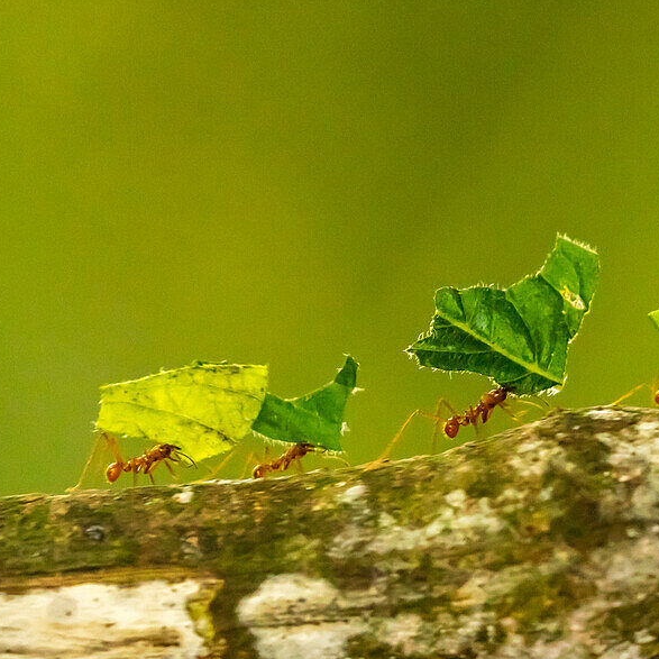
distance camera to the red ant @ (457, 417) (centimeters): 14.0
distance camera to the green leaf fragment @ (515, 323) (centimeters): 11.8
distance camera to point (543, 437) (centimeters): 10.6
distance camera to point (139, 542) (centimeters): 10.6
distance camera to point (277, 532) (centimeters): 10.6
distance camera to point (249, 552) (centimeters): 10.5
